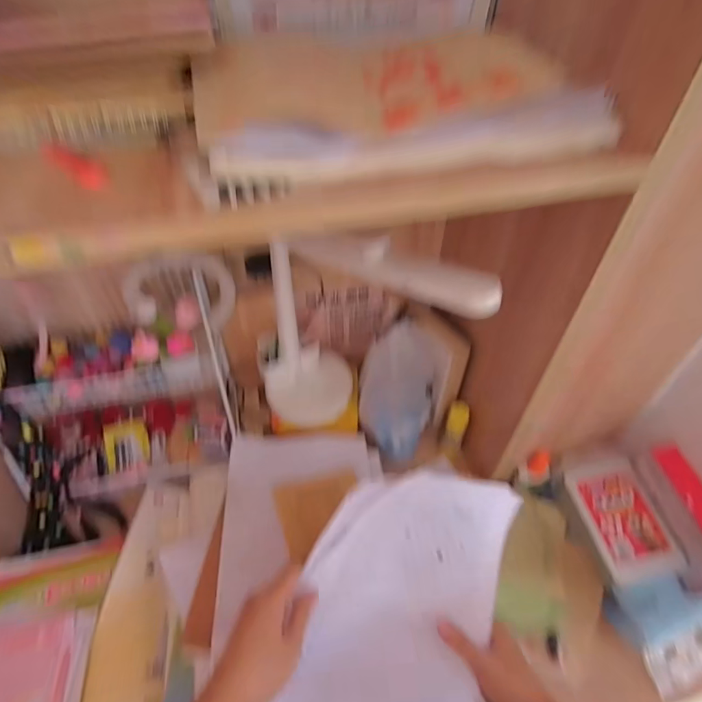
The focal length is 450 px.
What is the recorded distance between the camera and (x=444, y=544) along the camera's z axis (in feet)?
1.611

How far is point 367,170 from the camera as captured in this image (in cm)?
30.1

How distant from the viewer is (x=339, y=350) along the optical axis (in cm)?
79.8

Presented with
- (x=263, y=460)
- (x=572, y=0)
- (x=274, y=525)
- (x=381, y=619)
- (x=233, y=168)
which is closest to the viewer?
(x=233, y=168)

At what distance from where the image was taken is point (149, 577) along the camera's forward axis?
564mm

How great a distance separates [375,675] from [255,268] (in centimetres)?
50.2

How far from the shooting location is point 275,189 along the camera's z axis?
284 mm

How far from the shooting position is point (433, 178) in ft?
1.010

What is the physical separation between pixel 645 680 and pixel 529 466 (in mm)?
274

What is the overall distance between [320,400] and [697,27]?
592mm

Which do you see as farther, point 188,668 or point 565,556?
point 565,556

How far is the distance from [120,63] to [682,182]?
427mm

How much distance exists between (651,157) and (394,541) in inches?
15.71

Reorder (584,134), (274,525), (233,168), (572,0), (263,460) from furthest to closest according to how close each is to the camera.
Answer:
1. (263,460)
2. (274,525)
3. (572,0)
4. (584,134)
5. (233,168)

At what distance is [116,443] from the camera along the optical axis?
0.700 m

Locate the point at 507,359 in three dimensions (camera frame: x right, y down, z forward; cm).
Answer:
(19.5, 1.1, 55.8)

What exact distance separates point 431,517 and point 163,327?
41.6cm

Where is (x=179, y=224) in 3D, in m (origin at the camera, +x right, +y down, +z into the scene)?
(-0.102, -0.075, 0.268)

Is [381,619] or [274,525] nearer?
[381,619]

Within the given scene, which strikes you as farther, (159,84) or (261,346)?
(261,346)

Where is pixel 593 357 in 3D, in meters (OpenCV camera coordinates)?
(0.266, 0.007, 0.492)

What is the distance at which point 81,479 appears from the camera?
2.181 ft

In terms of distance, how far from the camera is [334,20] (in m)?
0.443
